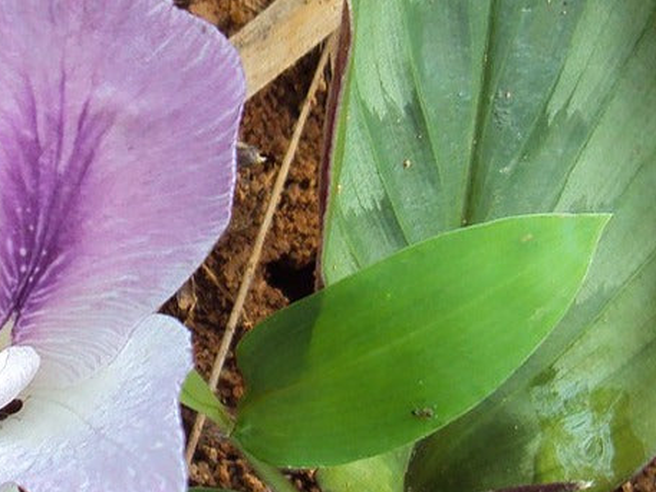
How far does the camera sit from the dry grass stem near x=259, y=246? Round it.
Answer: Depth: 9 inches.
